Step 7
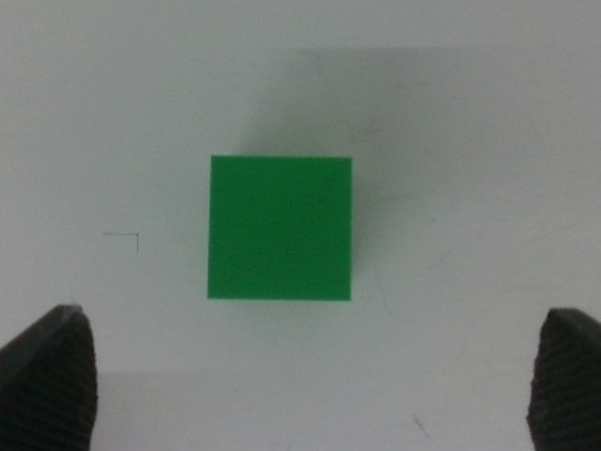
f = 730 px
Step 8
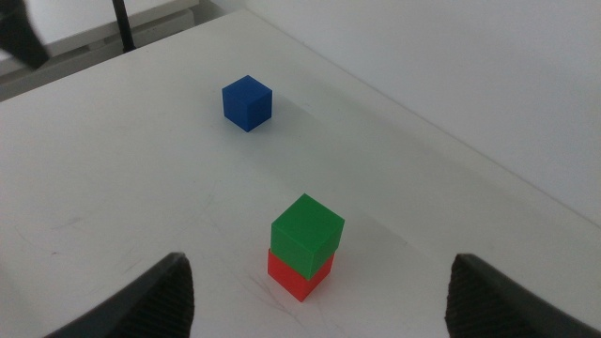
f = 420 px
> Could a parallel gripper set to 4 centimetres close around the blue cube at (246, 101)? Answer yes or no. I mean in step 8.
No.
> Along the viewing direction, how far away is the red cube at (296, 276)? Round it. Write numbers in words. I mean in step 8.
Forty-two centimetres.
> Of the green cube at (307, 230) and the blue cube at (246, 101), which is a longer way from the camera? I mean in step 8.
The blue cube.
